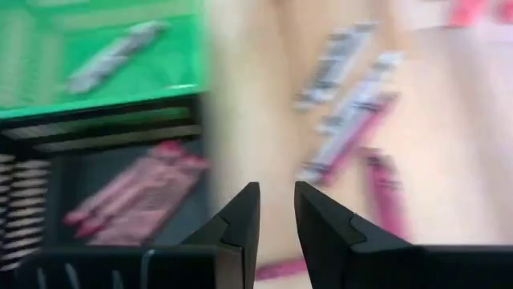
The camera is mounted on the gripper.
fingers closest to the grey crayon or the green tray at pixel (x=48, y=48): grey crayon
the black tray at pixel (x=48, y=201) vertical misalignment, end effector frame (centimetres; count down as positive): 5.0
the black tray at pixel (x=48, y=201) depth along approach from the fingertips (centimetres): 6.9
lateral correction for the black tray at pixel (x=48, y=201) (centimetres; use signs: + is right): -16.4
